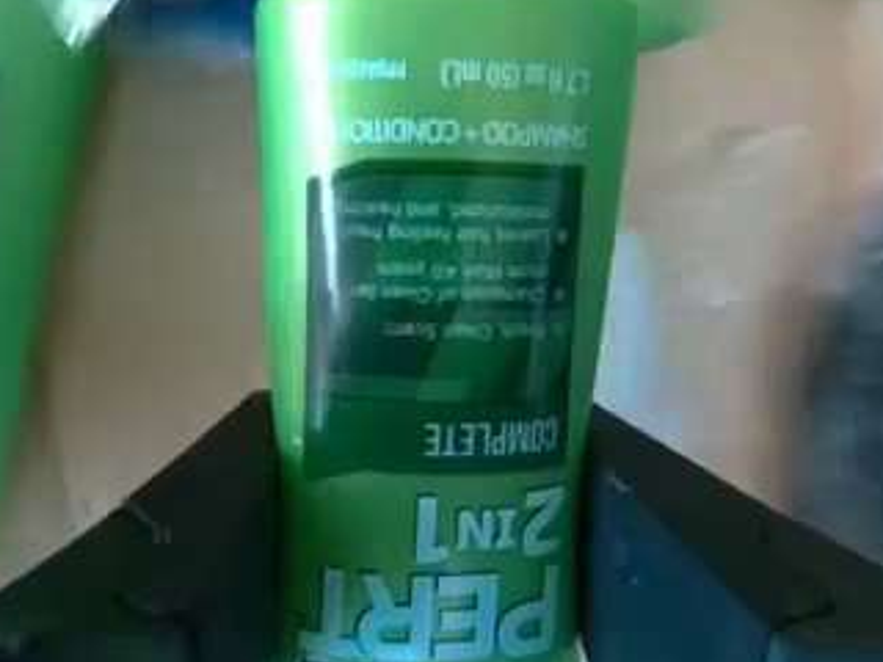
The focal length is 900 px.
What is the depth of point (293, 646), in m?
0.08
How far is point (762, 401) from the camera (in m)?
0.12
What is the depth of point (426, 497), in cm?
7.7
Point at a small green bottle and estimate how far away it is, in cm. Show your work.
Location: (440, 291)
Edges: (271, 377), (591, 377)
Size in pixels = 591 - 271 = 320 px
Real size ≈ 2.9 cm
Depth = focal length × real size / size in pixels = 900 × 2.9 / 320 = 8.2 cm
